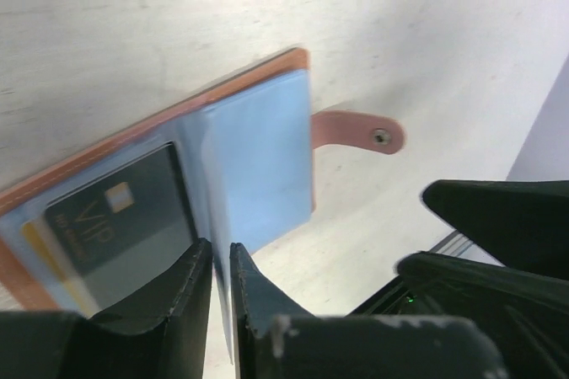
Q: Horizontally speaking, does the holder near column 163, row 133 need to move left or right to be in the middle of the image?
A: Right.
Q: answer left or right: which way must the dark card marked VIP near column 122, row 221 move to be horizontally centred in the image?
A: Right.
Q: Should the dark card marked VIP near column 122, row 221 go down or up in the frame in order to reach the holder near column 163, row 133?
A: Up.
